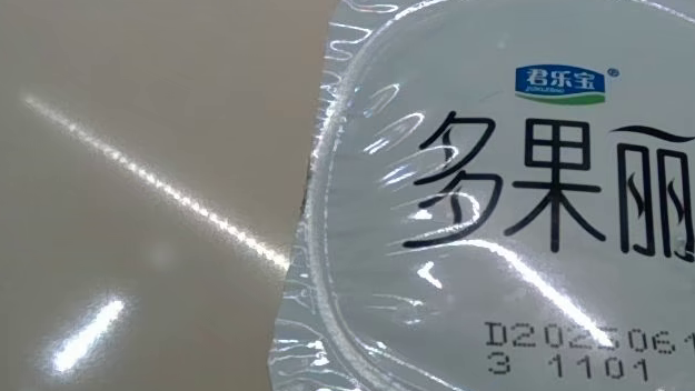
Of the pair point (305, 4) and point (188, 263), the one farther out is point (305, 4).
As for point (391, 147) and point (191, 148), the farther away is point (191, 148).
Measured point to point, point (305, 4) and point (119, 316) are 0.108 m apart.
Measured from the camera, point (62, 307) is 0.189 m away.
